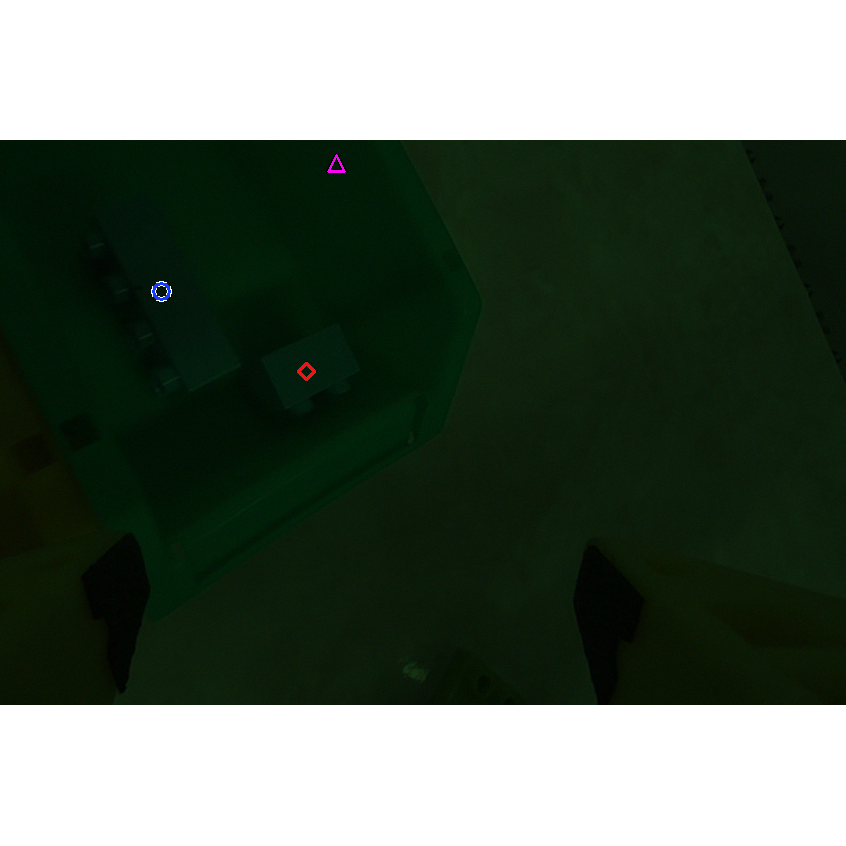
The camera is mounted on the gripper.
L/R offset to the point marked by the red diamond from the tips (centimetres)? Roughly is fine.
Left: 2 centimeters
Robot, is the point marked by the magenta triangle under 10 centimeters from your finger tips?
No
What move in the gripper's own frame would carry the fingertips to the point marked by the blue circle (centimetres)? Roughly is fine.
Left: 6 centimeters, up: 1 centimeter, forward: 10 centimeters
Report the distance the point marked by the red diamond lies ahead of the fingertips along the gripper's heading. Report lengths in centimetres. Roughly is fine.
11 centimeters
